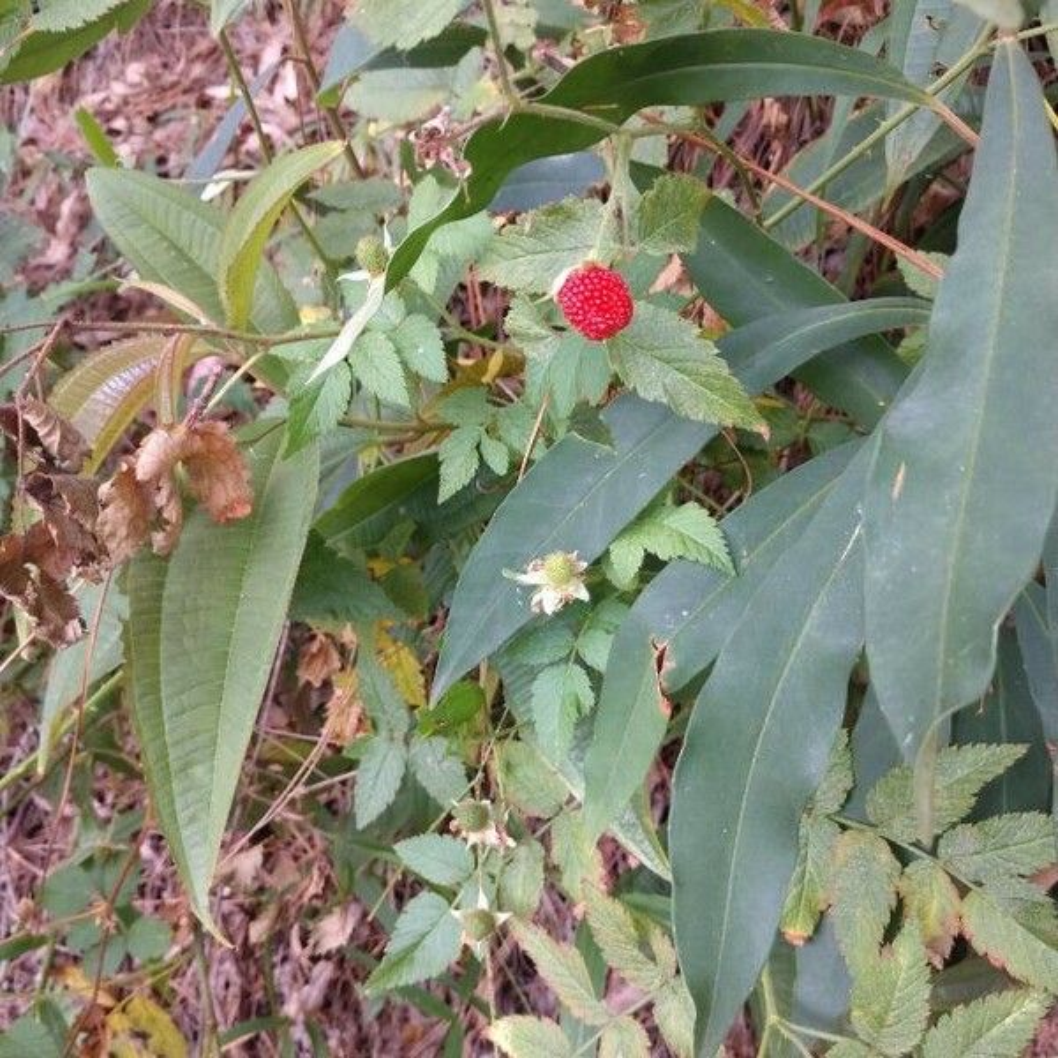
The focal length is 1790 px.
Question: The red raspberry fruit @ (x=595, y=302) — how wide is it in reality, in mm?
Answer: about 17 mm

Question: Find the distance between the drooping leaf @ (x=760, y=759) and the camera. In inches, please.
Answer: about 15.9 in

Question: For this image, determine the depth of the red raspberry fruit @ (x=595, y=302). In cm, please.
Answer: about 40.1 cm

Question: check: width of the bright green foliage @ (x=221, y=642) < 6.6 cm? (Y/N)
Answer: Y

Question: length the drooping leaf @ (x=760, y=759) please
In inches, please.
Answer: about 5.4 in

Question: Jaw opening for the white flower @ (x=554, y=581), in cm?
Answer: about 1.6 cm

